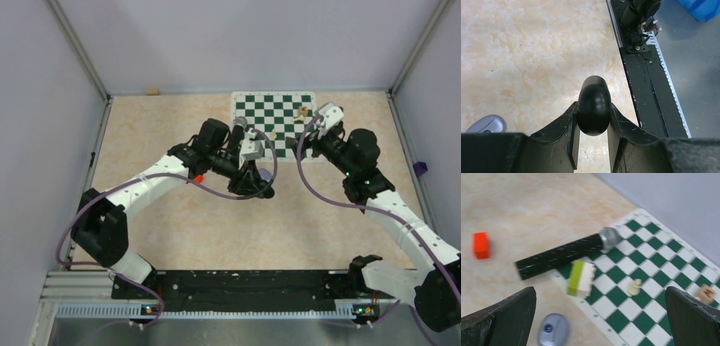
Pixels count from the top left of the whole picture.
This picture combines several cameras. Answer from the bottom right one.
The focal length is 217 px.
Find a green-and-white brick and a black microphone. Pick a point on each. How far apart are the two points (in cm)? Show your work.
Green-and-white brick: pixel (582, 278), depth ≈ 41.5 cm
Black microphone: pixel (564, 256), depth ≈ 43.7 cm
Offset in the image plane ≈ 5.6 cm
Depth offset = 43.7 - 41.5 = 2.2 cm
Straight-line distance = √(offset in the image plane² + depth offset²) = √(5.6² + 2.2²) = 6.0 cm
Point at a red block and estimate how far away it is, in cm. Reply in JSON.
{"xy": [480, 245], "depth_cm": 42.4}
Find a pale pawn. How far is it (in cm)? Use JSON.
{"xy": [635, 286], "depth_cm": 43.8}
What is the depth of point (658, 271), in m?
0.499
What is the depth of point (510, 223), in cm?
50.2
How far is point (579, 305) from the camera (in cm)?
41.7
